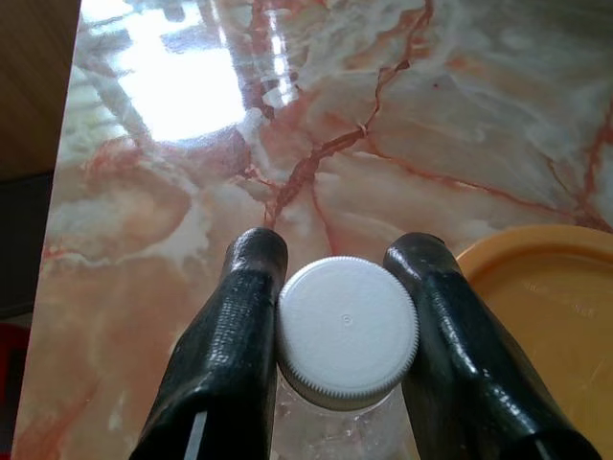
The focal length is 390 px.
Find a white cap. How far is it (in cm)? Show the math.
Position in the image: (347, 331)
Edge pixels: (347, 257), (347, 411)
Span in the image = 411 − 257 = 154 px
True span ≈ 3.1 cm
Depth = focal length × true span ÷ span in the image = 390 × 3.1 ÷ 154 = 7.9 cm
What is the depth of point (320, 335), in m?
0.076
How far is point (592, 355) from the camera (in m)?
0.144
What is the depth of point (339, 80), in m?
0.298
